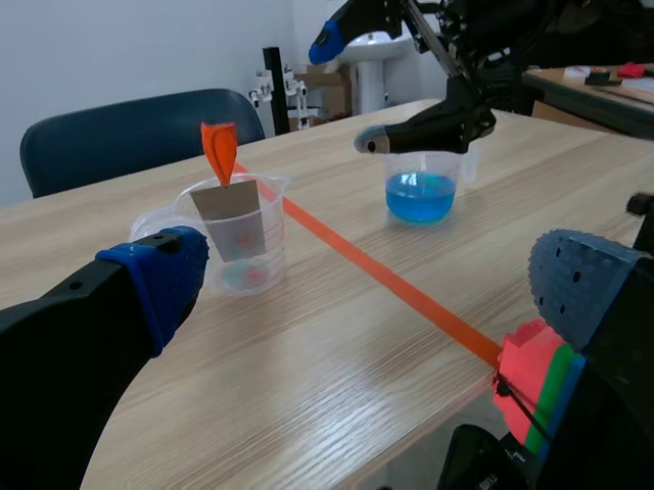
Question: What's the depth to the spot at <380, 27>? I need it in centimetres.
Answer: 34.0 centimetres from the camera.

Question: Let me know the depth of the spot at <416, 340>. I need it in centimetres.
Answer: I'd estimate 30.4 centimetres.

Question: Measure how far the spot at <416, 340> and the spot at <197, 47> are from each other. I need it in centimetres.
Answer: My estimate is 174.4 centimetres.

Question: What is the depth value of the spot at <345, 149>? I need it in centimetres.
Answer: Roughly 68.3 centimetres from the viewpoint.

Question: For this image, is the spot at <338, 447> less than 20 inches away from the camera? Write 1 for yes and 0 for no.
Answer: 1

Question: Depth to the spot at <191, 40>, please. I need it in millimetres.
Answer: Roughly 1614 millimetres from the viewpoint.

